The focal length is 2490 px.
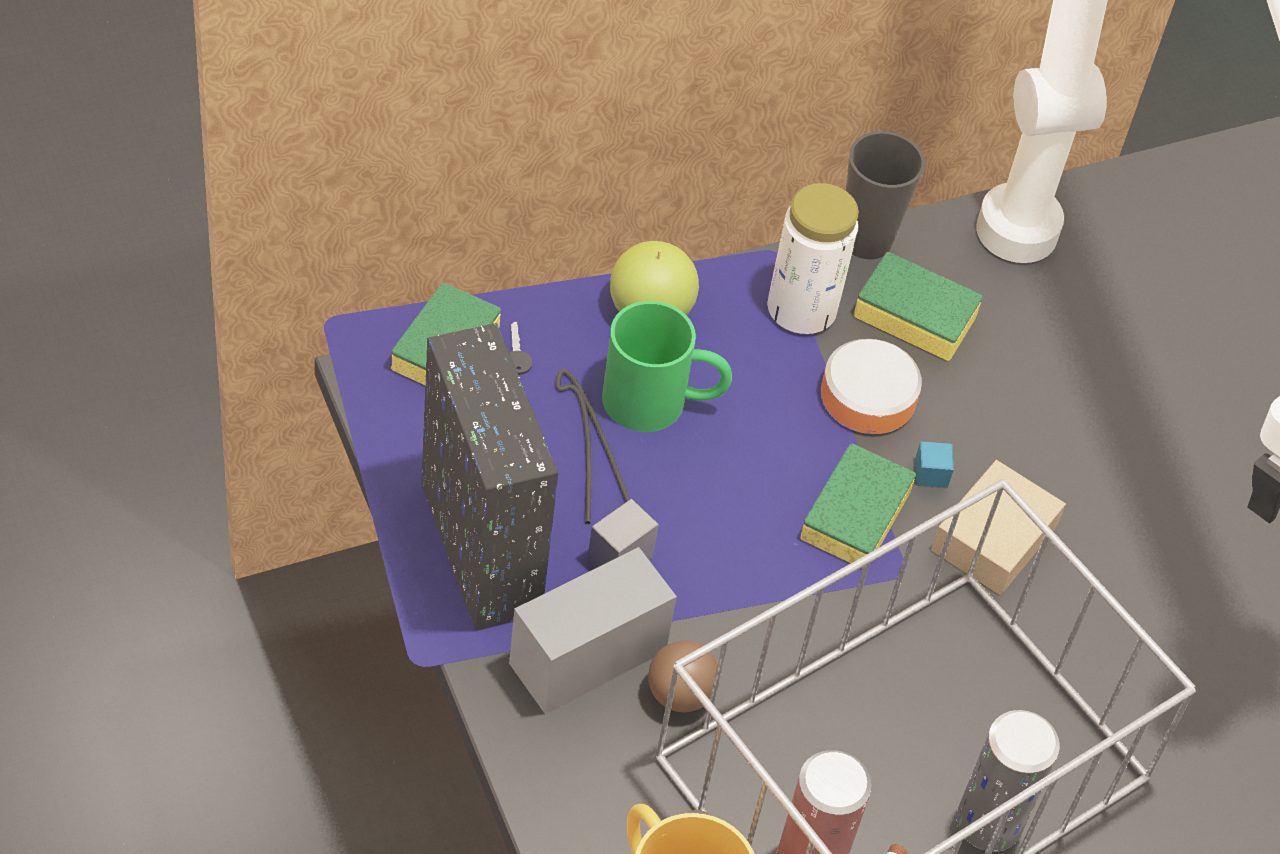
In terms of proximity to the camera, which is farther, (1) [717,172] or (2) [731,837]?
(1) [717,172]

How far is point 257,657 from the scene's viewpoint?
2.886m

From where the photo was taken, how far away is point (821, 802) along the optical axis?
1.799m

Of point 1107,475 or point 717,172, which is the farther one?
point 717,172

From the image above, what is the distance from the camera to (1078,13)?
210.4cm

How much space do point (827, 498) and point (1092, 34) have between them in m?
0.457

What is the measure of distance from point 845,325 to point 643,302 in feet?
0.728

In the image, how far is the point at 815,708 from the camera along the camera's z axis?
2003 millimetres

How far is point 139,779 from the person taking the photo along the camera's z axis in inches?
109.35

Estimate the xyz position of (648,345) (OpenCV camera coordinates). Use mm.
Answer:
(7, -71, 2168)

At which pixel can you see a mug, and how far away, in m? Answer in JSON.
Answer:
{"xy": [660, 382], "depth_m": 2.100}

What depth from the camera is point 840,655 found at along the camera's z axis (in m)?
2.030

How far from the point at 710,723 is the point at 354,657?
3.283ft

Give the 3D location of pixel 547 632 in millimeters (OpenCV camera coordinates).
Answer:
(-72, 159, 1926)

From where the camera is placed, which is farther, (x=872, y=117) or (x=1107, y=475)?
(x=872, y=117)

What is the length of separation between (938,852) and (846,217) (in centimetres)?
60.5

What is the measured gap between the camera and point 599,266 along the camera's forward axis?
107.93 inches

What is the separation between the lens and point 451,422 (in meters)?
1.924
